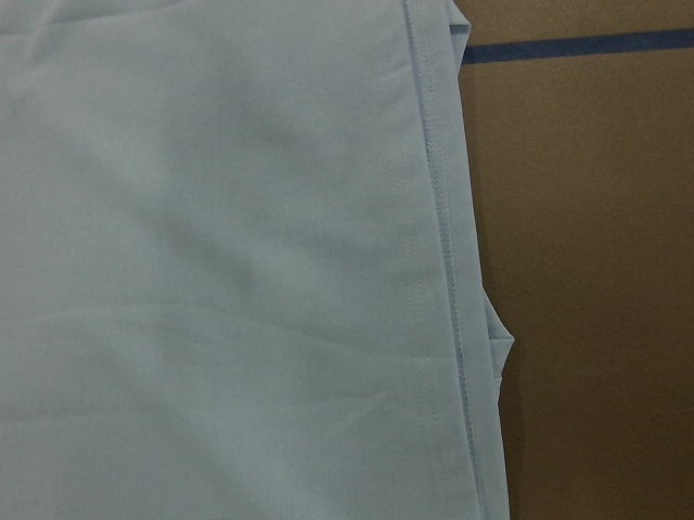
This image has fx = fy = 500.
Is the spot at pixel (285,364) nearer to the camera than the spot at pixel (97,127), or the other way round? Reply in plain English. Out of the spot at pixel (97,127) and the spot at pixel (285,364), closest to the camera is the spot at pixel (285,364).
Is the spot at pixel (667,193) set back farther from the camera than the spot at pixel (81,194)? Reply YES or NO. NO.
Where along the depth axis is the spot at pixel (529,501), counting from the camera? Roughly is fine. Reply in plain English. From the lens, the spot at pixel (529,501) is about 22 centimetres away.
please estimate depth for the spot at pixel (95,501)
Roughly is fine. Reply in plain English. In this image, the depth of the spot at pixel (95,501) is roughly 26 centimetres.
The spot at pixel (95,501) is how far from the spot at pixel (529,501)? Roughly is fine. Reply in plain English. The straight-line distance between the spot at pixel (529,501) and the spot at pixel (95,501) is 21 centimetres.
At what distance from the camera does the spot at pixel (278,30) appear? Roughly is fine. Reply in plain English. In this image, the depth of the spot at pixel (278,30) is roughly 28 centimetres.
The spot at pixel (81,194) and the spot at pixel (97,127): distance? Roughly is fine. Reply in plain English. The spot at pixel (97,127) lies at a distance from the spot at pixel (81,194) of about 4 centimetres.
